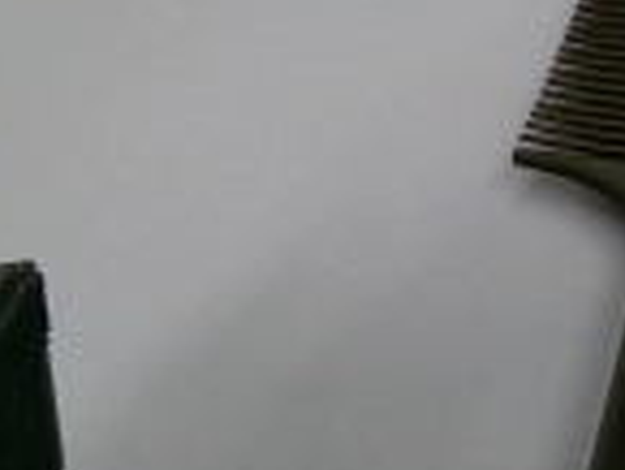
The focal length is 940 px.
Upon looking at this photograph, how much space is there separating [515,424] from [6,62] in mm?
130

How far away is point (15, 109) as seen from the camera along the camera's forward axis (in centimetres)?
19.9

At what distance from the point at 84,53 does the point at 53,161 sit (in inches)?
1.01

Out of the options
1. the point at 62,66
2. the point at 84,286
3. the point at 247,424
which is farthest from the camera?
the point at 62,66

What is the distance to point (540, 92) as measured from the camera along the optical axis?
0.549 feet

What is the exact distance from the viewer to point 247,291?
0.546 feet

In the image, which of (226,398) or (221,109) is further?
(221,109)

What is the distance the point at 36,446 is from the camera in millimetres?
88

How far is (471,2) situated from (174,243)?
0.074 meters

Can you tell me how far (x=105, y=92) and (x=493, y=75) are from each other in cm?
7.7

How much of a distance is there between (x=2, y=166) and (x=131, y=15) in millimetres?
41

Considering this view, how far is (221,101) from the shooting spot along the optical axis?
0.188 m

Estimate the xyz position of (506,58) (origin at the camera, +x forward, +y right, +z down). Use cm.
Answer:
(17.6, 3.7, -3.3)

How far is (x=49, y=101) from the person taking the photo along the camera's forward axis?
0.198 metres

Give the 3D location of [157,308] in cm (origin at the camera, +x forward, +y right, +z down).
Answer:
(16.9, -2.7, 1.3)

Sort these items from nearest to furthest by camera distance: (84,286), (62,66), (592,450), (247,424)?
(592,450), (247,424), (84,286), (62,66)

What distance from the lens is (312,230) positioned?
169mm

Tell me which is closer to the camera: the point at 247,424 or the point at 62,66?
the point at 247,424

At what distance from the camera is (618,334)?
0.478 feet

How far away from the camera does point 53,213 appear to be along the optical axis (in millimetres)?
185

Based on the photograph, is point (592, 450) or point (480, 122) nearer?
point (592, 450)

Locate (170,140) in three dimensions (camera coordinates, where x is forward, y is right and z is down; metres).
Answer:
(0.186, -0.026, -0.018)
